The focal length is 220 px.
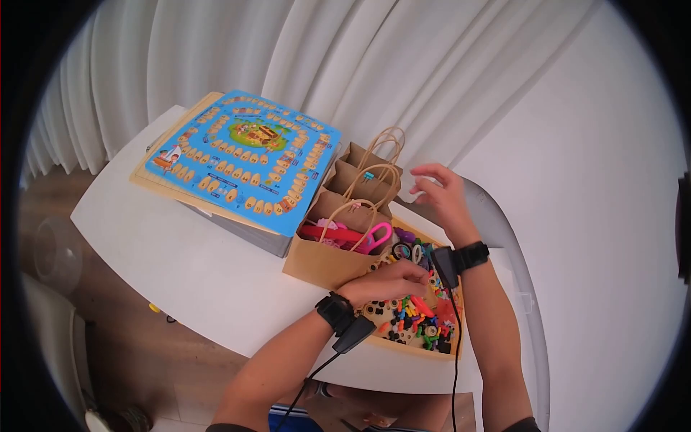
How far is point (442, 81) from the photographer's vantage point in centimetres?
63.9

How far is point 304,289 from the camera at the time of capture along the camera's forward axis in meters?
0.393

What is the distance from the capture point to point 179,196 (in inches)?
9.52

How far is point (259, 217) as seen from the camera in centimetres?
27.5

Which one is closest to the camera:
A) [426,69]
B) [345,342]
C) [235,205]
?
[235,205]

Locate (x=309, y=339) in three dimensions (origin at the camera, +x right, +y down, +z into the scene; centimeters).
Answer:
(-6.3, 15.7, 27.9)

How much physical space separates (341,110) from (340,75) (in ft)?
0.450

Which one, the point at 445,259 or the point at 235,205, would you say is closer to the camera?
the point at 235,205

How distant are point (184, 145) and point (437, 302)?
606mm

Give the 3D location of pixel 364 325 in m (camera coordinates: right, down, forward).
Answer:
(0.015, 0.147, 0.312)

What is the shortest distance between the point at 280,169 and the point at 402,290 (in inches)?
10.50

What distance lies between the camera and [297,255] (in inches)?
11.57

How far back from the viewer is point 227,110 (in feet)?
1.117

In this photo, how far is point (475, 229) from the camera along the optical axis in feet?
1.032

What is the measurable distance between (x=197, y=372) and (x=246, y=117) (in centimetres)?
95.0

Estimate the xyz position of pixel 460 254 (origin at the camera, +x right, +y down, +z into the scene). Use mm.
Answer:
(168, 42, 320)

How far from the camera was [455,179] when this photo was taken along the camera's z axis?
0.346m

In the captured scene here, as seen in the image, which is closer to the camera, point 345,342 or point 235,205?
point 235,205

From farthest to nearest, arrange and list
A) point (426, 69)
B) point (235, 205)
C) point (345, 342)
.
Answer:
point (426, 69) > point (345, 342) > point (235, 205)

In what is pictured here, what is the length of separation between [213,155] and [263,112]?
15.6cm

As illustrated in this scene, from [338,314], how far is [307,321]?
4.7cm

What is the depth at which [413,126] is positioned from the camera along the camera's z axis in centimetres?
79.1
